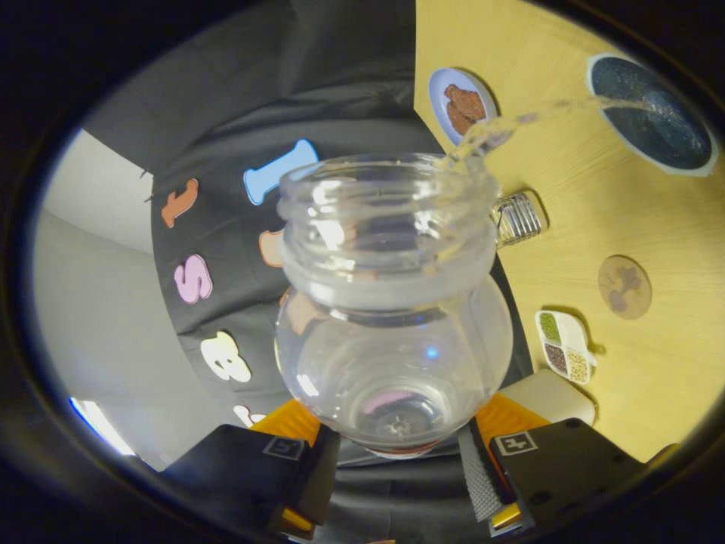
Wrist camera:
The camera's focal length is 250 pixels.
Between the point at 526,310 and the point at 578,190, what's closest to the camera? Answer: The point at 578,190 is nearer.
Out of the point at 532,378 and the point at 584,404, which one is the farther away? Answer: The point at 532,378 sits farther back.
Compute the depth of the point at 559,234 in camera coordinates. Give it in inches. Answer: Close to 10.3 inches.
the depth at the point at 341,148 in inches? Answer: Approximately 28.0 inches.
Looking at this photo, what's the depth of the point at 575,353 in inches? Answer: Roughly 10.0 inches from the viewpoint.
